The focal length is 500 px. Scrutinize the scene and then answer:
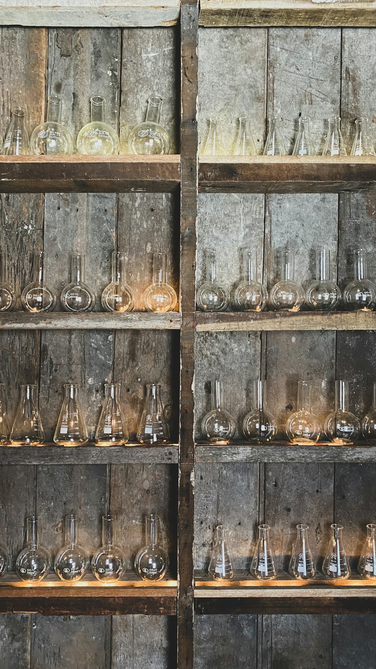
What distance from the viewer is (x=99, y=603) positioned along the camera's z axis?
1.53 meters

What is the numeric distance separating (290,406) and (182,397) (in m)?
0.45

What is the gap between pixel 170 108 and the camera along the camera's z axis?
1.80m

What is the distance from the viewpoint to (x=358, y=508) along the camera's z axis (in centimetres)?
178

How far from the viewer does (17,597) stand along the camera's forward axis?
60.2 inches

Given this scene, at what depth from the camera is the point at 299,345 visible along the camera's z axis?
1.80 meters

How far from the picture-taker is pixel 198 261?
1.78 m

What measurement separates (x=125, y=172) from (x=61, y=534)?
4.13 feet

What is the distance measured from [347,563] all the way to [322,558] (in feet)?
0.45

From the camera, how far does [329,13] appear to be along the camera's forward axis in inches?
65.9

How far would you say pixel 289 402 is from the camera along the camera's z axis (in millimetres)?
1784

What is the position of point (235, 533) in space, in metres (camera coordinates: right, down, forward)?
(0.17, 0.71, 1.77)

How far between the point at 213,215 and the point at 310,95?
1.86ft

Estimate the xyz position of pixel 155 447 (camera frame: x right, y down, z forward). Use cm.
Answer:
(-10, 36, 157)

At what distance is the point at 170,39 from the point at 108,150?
52 cm

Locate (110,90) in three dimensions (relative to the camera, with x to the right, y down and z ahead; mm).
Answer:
(-281, -884, 1803)

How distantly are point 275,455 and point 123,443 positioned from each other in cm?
50

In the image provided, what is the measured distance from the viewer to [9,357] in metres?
1.78
